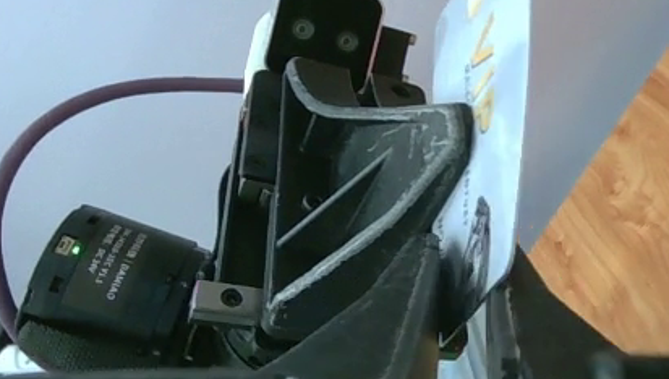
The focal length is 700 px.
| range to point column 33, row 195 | 0.71 m |
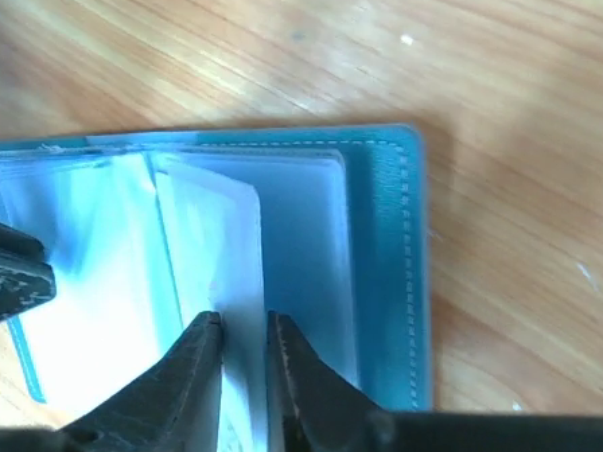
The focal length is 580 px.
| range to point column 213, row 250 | 0.15 m |
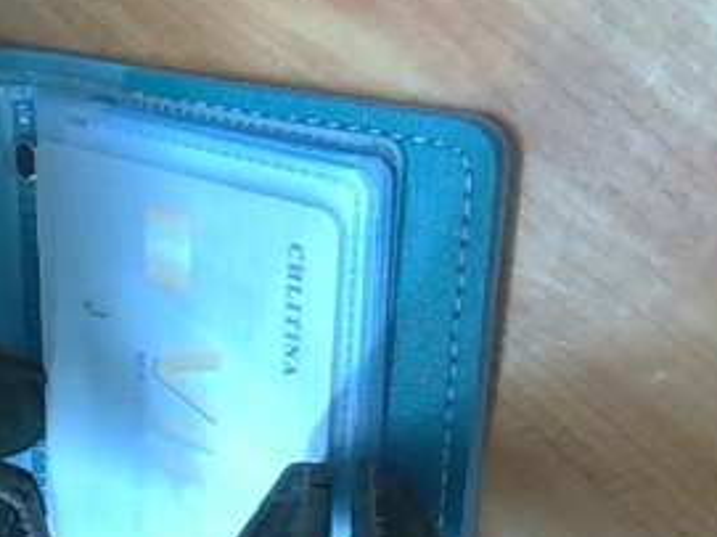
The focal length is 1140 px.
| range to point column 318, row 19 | 0.14 m |
